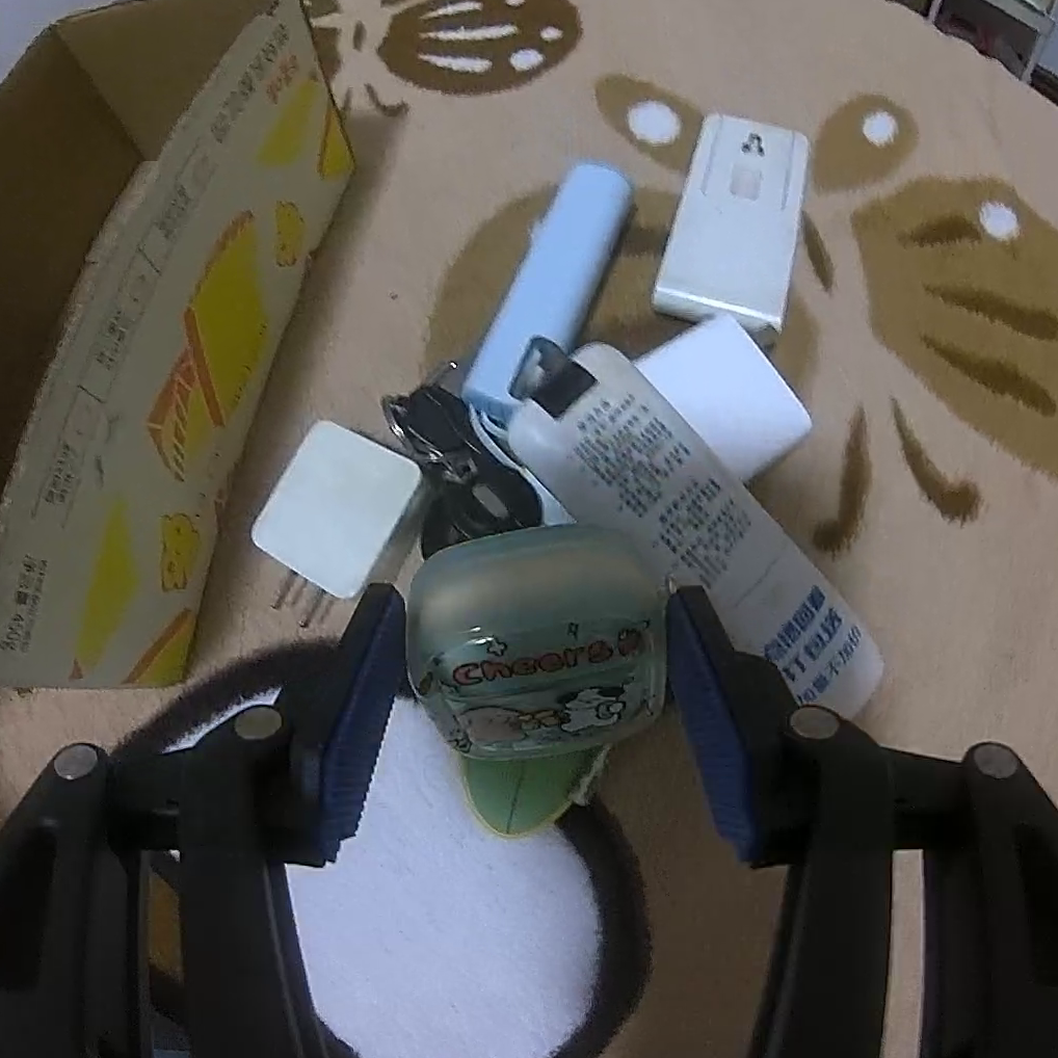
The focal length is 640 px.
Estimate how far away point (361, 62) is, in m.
0.30
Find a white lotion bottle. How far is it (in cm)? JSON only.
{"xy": [590, 427], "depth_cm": 16.7}
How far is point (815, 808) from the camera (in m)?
0.06
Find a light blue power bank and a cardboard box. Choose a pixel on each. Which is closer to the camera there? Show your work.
Light blue power bank: at (574, 244), depth ≈ 22.6 cm
Cardboard box: at (100, 263), depth ≈ 13.4 cm
Compare the depths: 13.4 < 22.6
Closer: cardboard box
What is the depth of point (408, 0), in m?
0.32
